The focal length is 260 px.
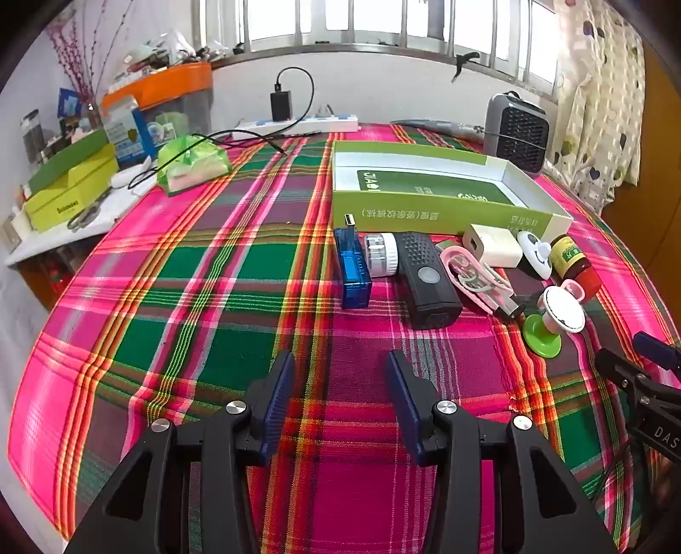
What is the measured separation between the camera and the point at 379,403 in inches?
4.36

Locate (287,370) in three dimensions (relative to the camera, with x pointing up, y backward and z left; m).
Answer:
(-0.033, -0.104, 0.021)

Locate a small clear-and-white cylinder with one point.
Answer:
(380,256)

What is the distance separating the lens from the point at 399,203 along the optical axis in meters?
0.177

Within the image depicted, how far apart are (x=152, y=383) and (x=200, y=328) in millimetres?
46

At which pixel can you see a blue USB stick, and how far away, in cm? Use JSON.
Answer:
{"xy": [353, 273], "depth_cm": 14.0}

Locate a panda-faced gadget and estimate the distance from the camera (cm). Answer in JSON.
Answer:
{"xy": [534, 256], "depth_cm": 15.7}

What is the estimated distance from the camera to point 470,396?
11.0 cm

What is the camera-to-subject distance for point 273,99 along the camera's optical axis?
1.320ft

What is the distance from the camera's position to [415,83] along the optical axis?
1.713 ft

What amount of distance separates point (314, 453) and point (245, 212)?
20.8cm

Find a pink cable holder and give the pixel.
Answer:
(461, 273)

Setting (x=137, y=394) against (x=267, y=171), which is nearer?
(x=137, y=394)

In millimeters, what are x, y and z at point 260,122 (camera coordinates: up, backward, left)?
(344, -444, 163)

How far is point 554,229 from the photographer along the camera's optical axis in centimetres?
18.6

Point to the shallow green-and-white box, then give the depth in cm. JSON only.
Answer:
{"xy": [429, 208], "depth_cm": 18.0}

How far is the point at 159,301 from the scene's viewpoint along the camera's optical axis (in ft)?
0.501

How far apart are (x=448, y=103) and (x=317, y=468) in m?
0.818

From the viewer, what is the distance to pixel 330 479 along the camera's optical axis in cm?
8.7

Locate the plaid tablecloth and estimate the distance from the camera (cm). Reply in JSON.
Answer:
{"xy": [238, 298], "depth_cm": 15.5}

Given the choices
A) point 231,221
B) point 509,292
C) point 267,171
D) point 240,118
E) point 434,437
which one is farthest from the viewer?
point 240,118

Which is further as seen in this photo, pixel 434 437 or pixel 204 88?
pixel 204 88

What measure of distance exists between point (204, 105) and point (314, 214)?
60.8 centimetres
